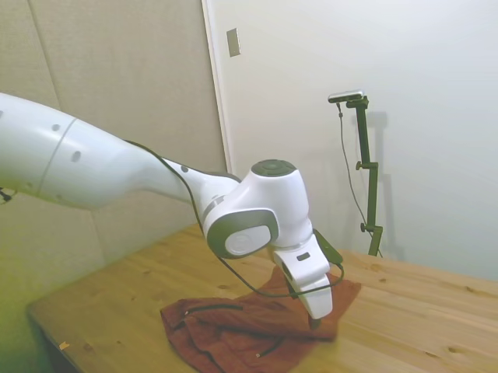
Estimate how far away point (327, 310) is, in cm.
49.9
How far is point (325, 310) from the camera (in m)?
0.497
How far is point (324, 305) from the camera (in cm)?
49.3
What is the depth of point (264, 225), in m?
0.453
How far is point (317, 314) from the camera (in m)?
0.495
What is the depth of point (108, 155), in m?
0.371
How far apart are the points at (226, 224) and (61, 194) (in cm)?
21.2
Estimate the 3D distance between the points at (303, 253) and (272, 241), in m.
0.066
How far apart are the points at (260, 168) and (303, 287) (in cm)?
20.2
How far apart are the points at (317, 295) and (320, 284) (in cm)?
1.8
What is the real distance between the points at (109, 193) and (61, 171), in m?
0.059
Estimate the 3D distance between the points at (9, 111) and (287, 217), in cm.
37.3
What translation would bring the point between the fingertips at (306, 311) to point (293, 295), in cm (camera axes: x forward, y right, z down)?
2.8, -2.4, -2.4
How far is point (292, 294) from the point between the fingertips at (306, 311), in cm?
4.6
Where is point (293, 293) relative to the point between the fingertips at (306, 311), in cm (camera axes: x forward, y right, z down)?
2.5, -2.4, -3.0
